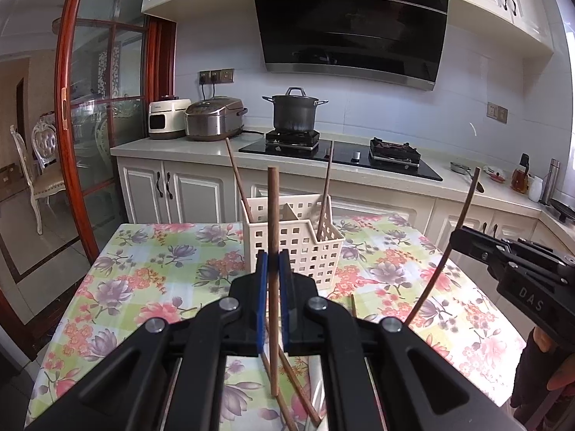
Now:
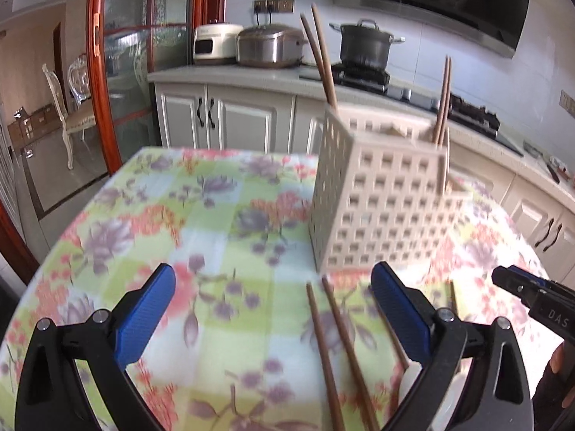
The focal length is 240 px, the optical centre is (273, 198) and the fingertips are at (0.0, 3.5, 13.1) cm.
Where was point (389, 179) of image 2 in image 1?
[276, 241]
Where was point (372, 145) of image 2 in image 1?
[260, 226]
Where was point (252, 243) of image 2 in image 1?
[210, 287]
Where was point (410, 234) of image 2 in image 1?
[305, 270]
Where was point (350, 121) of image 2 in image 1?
[258, 206]
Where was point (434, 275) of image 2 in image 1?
[337, 293]
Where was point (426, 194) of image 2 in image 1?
[305, 245]
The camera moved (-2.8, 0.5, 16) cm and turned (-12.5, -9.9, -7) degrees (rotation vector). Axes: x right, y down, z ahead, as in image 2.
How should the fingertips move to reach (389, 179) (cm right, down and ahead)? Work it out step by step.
Match in image 1: (276, 241)
Lens distortion: too large to triangulate
Depth ≈ 16.2 cm
Right of the camera ≈ 8.6 cm
Down from the camera ≈ -1.4 cm
Offset = (right, down, depth) − fingertips = (8.6, -1.4, 16.2) − (0.0, 3.5, 13.1) = (8.6, -4.9, 3.1) cm
Would closing now pinch that exact spot? no
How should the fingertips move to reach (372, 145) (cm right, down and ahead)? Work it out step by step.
Match in image 1: (260, 226)
Lens distortion: too large to triangulate
Depth ≈ 14.5 cm
Right of the camera ≈ 6.5 cm
Down from the camera ≈ -3.5 cm
Offset = (right, down, depth) − fingertips = (6.5, -3.5, 14.5) − (0.0, 3.5, 13.1) = (6.5, -7.0, 1.4) cm
Would closing now pinch that exact spot? no
